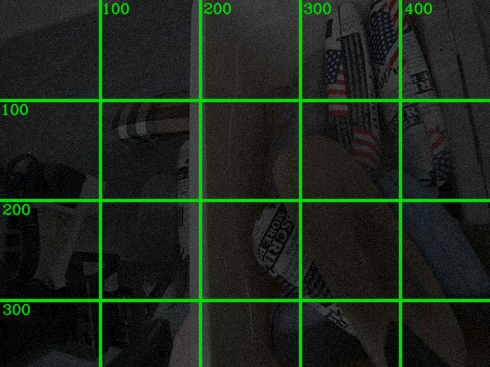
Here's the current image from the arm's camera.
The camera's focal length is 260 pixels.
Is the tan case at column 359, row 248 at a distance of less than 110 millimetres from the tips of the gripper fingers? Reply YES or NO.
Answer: YES
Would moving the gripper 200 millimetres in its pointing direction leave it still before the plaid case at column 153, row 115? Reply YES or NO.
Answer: YES
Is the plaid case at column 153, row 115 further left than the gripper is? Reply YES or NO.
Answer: YES
